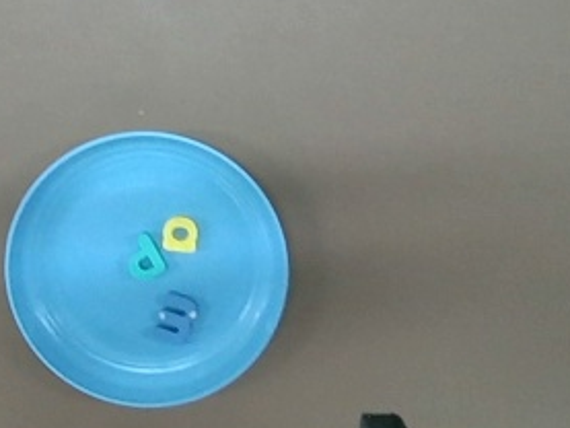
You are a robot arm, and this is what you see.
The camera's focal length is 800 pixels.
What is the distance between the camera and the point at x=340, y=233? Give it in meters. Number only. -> 0.589
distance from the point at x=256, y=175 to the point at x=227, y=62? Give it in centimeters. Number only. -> 8.3
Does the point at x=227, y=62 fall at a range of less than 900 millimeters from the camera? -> yes
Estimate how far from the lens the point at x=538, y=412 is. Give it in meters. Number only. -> 0.631
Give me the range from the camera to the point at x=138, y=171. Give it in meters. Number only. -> 0.559
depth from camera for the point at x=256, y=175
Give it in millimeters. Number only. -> 574
